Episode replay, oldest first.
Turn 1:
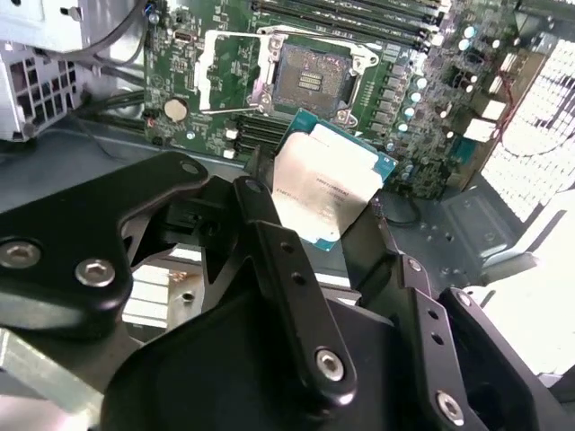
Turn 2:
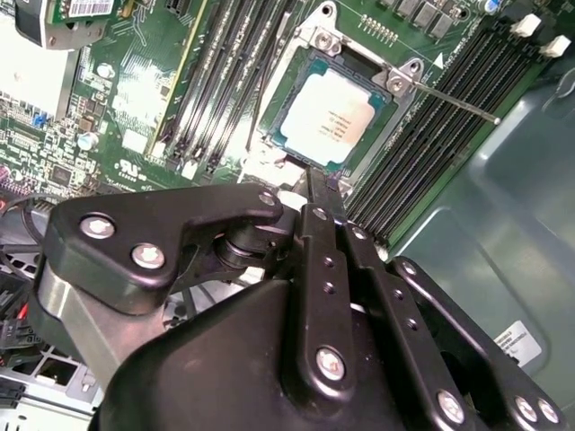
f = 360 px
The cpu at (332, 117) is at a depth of 0.199 m.
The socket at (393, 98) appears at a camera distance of 0.200 m.
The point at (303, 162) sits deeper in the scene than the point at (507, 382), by 0.131 m.
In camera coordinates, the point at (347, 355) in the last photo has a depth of 0.066 m.
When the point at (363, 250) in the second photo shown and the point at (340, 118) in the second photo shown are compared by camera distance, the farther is the point at (340, 118) in the second photo shown.
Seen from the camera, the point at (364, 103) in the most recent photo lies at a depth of 0.196 m.
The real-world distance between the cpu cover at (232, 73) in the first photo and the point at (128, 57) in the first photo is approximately 0.097 m.
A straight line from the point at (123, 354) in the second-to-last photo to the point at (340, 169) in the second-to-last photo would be 0.104 m long.
